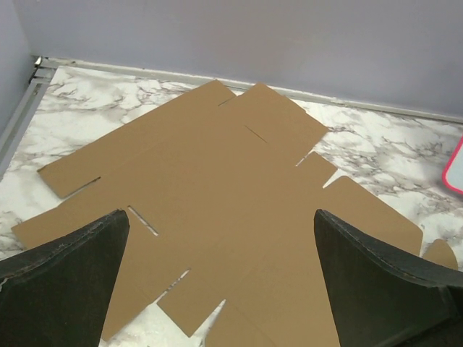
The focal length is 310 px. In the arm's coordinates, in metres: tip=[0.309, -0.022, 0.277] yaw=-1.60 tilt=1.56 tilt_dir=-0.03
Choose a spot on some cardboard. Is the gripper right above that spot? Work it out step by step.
Cardboard: pixel (210, 186)
Spot straight below the gripper: (180, 341)
Offset right in the picture ≈ 0.024 m
Offset up in the picture ≈ 0.216 m
Picture right, in the arm's axes = (cos(yaw), sin(yaw)) = (cos(-1.60), sin(-1.60)) = (-0.029, -1.000)
Picture up, in the arm's axes = (-sin(yaw), cos(yaw)) = (1.000, -0.029)
Move = offset right · picture right + offset up · picture up = 0.024 · (-0.029, -1.000) + 0.216 · (1.000, -0.029) = (0.215, -0.030) m
Goal = tip + move = (0.309, -0.022) + (0.215, -0.030) = (0.524, -0.052) m
Length of the move = √(0.215² + (-0.030)²) = 0.217 m
Lined up (within 0.02 m)? 0.217 ≥ 0.02, so no
